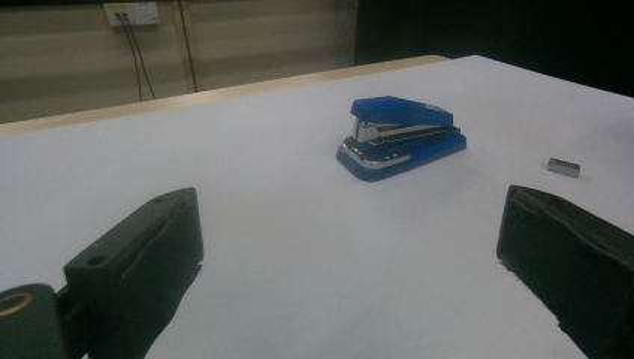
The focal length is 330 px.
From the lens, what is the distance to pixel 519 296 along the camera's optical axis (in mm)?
191

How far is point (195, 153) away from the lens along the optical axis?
31.4 cm

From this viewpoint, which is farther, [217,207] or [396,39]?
[396,39]

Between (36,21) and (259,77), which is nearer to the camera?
(36,21)

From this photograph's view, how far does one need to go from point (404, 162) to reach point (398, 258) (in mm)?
106

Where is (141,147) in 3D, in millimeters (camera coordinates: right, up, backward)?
(-174, 32, -320)

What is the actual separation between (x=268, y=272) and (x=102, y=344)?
0.475 feet

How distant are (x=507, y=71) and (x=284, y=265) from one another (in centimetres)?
54.0

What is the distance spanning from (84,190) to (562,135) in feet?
1.586

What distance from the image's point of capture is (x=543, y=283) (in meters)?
0.075

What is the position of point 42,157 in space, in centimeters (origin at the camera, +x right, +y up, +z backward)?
(-25.6, 2.1, -30.0)

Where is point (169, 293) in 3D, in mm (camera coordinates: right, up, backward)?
(-34, -26, -73)

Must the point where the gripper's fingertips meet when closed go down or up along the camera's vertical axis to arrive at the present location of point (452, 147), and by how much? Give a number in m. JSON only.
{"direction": "up", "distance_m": 0.040}

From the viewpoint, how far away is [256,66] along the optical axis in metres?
1.594

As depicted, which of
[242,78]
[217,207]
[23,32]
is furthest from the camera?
[242,78]

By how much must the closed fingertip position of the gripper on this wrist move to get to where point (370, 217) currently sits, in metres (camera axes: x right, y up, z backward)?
(0.030, -0.021, -0.132)

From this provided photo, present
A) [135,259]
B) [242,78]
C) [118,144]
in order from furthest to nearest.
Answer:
[242,78] → [118,144] → [135,259]

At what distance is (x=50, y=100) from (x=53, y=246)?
4.176ft

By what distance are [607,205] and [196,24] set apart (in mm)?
1477

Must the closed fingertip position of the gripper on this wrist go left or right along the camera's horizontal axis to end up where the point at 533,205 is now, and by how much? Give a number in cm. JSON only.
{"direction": "right", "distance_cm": 4.2}

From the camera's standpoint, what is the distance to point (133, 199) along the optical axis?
25.5cm

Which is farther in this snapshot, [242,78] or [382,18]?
[242,78]

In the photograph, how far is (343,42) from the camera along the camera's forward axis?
1.815 meters

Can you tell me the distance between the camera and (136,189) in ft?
0.873

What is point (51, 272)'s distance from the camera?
19.7 cm

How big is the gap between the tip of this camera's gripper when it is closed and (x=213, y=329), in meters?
0.113

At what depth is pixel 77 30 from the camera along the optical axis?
1118 mm
